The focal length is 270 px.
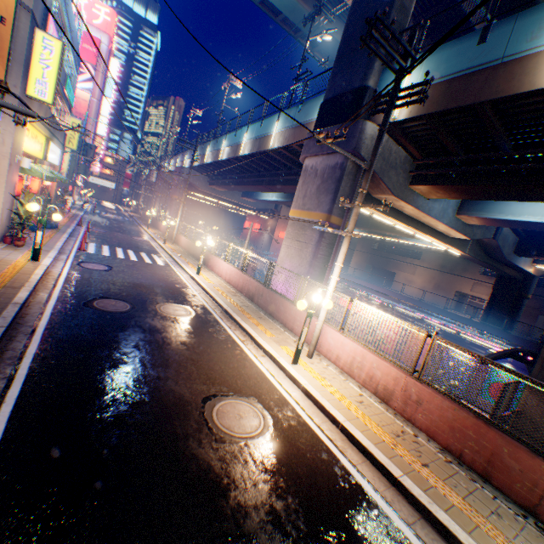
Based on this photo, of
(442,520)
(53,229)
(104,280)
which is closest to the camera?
(442,520)

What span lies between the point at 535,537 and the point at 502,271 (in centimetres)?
2963

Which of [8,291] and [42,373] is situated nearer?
[42,373]

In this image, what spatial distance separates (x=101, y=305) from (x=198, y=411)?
219 inches

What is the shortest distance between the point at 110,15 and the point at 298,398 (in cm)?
6801

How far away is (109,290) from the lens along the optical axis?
1023cm

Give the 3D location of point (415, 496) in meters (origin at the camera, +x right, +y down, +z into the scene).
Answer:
(2.37, 3.71, 4.49)

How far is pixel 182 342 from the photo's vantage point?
25.6 ft

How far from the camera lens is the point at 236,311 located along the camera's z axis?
11414 millimetres

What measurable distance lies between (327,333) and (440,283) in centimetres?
4724

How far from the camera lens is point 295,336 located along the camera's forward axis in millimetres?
10391

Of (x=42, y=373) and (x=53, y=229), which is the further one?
(x=53, y=229)

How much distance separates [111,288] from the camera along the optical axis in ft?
34.4

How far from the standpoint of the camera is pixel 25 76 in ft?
33.8

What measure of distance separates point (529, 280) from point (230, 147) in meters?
34.7

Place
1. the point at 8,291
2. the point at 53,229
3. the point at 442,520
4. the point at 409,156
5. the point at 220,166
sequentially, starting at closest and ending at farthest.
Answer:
1. the point at 442,520
2. the point at 8,291
3. the point at 409,156
4. the point at 53,229
5. the point at 220,166

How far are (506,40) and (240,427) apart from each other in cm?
1307

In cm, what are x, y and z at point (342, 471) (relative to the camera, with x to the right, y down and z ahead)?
(125, 354, 484)

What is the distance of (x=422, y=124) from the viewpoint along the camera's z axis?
11430 mm

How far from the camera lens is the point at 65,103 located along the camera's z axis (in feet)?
63.8

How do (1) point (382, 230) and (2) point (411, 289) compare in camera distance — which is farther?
(2) point (411, 289)

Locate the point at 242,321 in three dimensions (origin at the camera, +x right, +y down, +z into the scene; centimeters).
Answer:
(-112, 190, 1038)

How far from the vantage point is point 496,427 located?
5.24 metres
